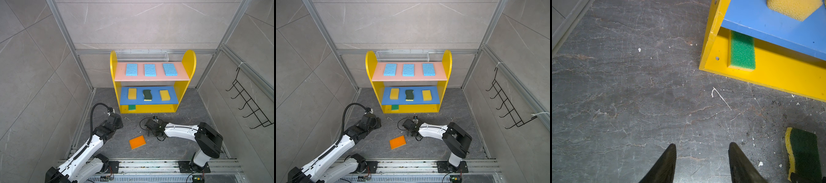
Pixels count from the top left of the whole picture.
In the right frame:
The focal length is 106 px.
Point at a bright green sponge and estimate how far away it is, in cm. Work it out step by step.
Location: (742, 50)
Edge pixels: (728, 50), (754, 51)
Size in the image = sqrt((754 - 728)**2 + (51 - 50)**2) = 26 px
Actual size ~ 7.1 cm
Distance from the camera = focal length * actual size / size in the image = 106 * 7.1 / 26 = 28.9 cm
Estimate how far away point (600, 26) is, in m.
0.26
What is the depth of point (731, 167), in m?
0.09
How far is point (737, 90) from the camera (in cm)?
28.0
